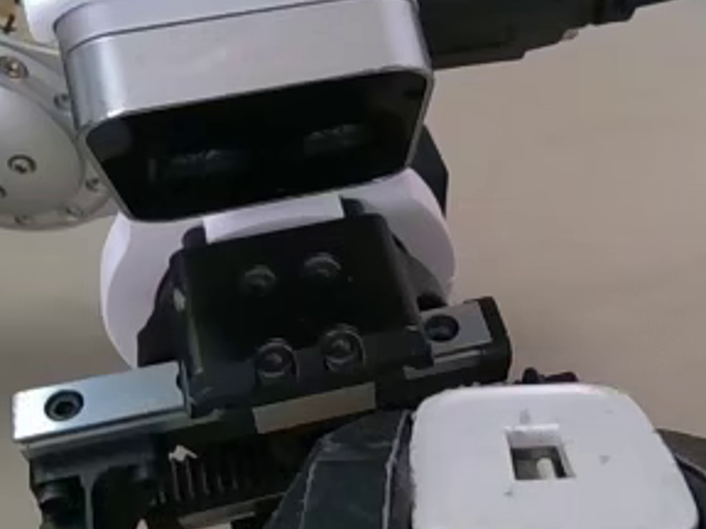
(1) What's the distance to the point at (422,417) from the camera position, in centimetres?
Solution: ~8.7 centimetres
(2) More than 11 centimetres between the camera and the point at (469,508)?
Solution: no
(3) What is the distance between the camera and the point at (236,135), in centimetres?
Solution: ~12.0 centimetres
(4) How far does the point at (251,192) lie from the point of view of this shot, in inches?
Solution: ~5.5 inches
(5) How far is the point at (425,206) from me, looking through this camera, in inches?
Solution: ~7.1 inches
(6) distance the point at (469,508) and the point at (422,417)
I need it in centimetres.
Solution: ~1.6 centimetres
